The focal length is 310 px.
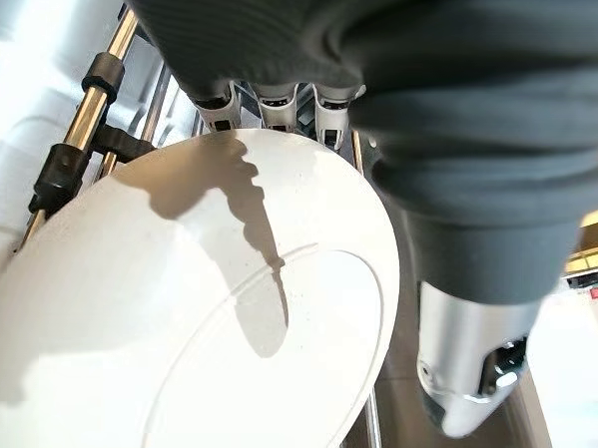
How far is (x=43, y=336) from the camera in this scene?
0.075 metres

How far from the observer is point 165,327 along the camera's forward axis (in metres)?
0.082

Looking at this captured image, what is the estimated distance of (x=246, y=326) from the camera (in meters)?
0.101

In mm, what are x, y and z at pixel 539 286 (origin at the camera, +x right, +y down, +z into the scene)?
(46, 12, 59)

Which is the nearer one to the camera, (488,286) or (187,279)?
(488,286)

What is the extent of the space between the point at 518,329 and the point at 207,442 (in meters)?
0.105

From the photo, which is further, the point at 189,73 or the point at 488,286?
the point at 189,73

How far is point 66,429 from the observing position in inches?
2.87

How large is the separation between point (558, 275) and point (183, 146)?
105 millimetres

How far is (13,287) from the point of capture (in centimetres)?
8.1

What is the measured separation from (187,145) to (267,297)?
0.057 m

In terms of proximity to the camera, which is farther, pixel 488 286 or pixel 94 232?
pixel 94 232

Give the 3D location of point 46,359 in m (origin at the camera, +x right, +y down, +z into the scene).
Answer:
(-0.061, 0.033, 0.074)

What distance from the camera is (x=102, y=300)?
7.9cm

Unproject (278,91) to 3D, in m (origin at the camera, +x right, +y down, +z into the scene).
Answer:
(-0.008, -0.047, 0.116)

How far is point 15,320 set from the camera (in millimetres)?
76

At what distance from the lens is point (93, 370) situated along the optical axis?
0.076 m

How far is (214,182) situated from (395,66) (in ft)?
0.205

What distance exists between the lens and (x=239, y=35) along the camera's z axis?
6.8 centimetres

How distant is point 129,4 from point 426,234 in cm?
7.9

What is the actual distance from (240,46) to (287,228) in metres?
0.052
